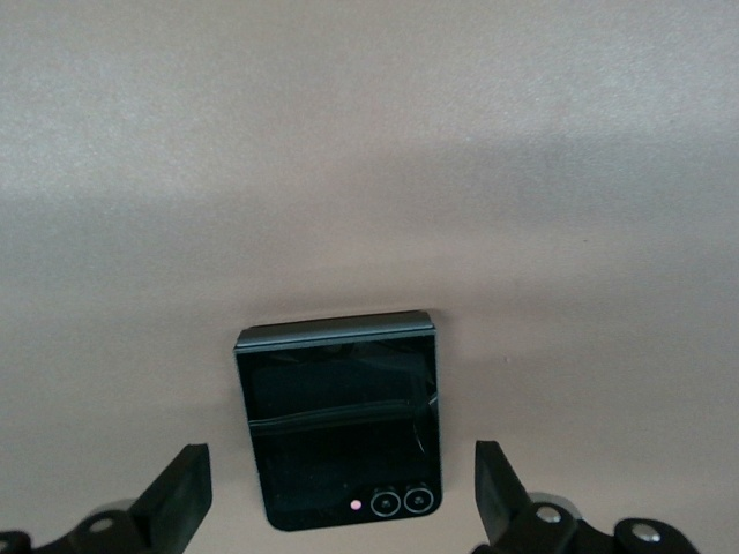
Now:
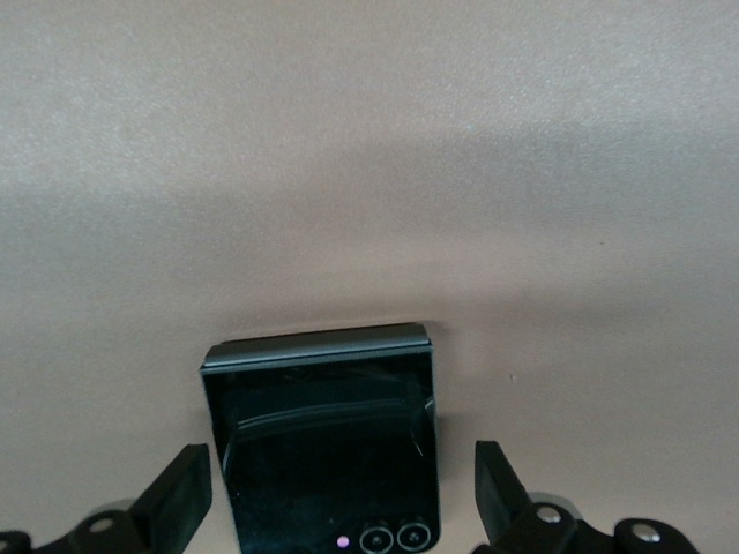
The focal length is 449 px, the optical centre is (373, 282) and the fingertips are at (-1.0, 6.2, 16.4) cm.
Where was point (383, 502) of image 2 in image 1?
[392, 469]
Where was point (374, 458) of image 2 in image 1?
[384, 430]
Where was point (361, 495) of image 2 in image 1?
[373, 463]
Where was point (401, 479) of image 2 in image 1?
[407, 449]
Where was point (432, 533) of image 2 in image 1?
[435, 498]
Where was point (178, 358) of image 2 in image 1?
[212, 340]
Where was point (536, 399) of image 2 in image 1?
[528, 380]
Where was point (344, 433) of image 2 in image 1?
[358, 407]
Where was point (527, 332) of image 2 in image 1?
[519, 320]
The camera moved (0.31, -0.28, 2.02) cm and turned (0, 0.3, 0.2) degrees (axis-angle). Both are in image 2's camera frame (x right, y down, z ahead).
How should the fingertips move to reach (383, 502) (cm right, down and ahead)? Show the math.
Same point in image 1: (392, 469)
Lens distortion: small
Corrected for the turn = (392, 469) rotated by (0, -0.3, -0.2) degrees = (390, 469)
Parallax in y = 469 - 502 = -33 px
Pixels from centre = 469 - 282 = 187 px
Depth = (focal length * move down - pixels from centre * move ahead) / parallax = (449 * (-0.28) - 187 * 2.02) / (-33) = (-125.72 - 377.74) / (-33) = -503.46 / (-33) = 15.3 cm
Right of the camera = (x - centre x) * depth / focal length = (383 - 373) * 15.3 / 449 = 0.3 cm
Down from the camera = (y - centre y) * depth / focal length = (502 - 282) * 15.3 / 449 = 7.5 cm
From the fingertips = (right, down, depth) - fingertips = (0.3, 7.5, 15.3) - (-1.0, 6.2, 16.4) = (1.3, 1.3, -1.1) cm
Is that point where the fingertips would close? maybe
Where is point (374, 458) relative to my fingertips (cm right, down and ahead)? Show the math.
Same point in image 1: (384, 430)
Lens distortion: small
Corrected for the turn = (384, 430) rotated by (0, -0.3, -0.2) degrees = (382, 430)
Parallax in y = 430 - 458 = -28 px
Pixels from centre = 430 - 282 = 148 px
Depth = (focal length * move down - pixels from centre * move ahead) / parallax = (449 * (-0.28) - 148 * 2.02) / (-28) = (-125.72 - 298.96) / (-28) = -424.68 / (-28) = 15.2 cm
Right of the camera = (x - centre x) * depth / focal length = (374 - 373) * 15.2 / 449 = 0.0 cm
Down from the camera = (y - centre y) * depth / focal length = (458 - 282) * 15.2 / 449 = 6.0 cm
From the fingertips = (right, down, depth) - fingertips = (0.0, 6.0, 15.2) - (-1.0, 6.2, 16.4) = (1.0, -0.2, -1.2) cm
Is that point where the fingertips would close? yes
